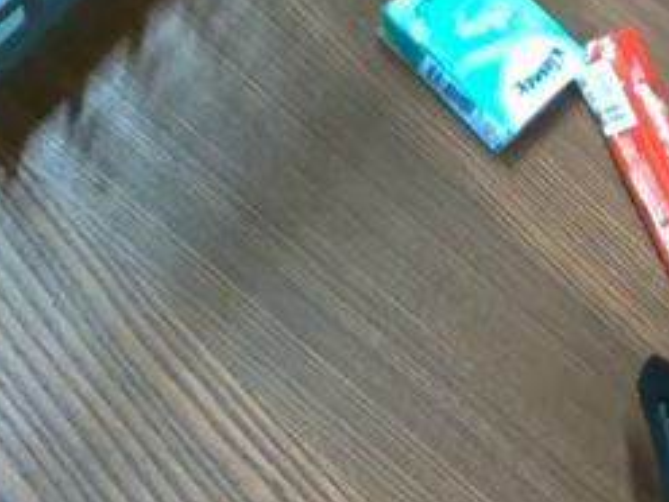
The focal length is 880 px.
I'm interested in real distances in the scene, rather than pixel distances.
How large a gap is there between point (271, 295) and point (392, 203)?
0.06 meters

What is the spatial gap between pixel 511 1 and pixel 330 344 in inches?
6.14

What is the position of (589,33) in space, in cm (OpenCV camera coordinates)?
(11.4, -9.7, 38.5)

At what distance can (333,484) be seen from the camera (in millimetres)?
325

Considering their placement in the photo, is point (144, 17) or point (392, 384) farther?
point (144, 17)

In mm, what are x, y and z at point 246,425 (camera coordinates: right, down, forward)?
(-32, 64, 326)

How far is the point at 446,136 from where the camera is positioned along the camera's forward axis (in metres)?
0.36

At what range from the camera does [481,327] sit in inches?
13.62

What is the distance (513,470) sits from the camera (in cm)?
33.4

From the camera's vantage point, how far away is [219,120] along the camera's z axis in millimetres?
354

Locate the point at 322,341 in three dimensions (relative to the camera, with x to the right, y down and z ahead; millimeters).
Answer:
(-5, 34, 337)

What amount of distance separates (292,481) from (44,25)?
19.4 cm

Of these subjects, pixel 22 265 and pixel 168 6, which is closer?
pixel 22 265

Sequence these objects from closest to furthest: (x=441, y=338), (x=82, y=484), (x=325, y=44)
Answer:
(x=82, y=484) → (x=441, y=338) → (x=325, y=44)

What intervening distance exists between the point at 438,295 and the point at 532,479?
0.08m

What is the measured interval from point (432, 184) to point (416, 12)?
7.0cm

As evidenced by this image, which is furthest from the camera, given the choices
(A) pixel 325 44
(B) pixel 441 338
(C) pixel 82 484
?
(A) pixel 325 44

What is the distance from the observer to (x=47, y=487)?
313 mm

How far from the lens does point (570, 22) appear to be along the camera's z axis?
1.264ft

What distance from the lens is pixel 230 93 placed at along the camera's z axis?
358mm

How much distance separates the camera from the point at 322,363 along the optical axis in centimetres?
33.5

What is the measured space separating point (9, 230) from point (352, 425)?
0.15 metres

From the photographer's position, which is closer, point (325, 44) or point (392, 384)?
point (392, 384)
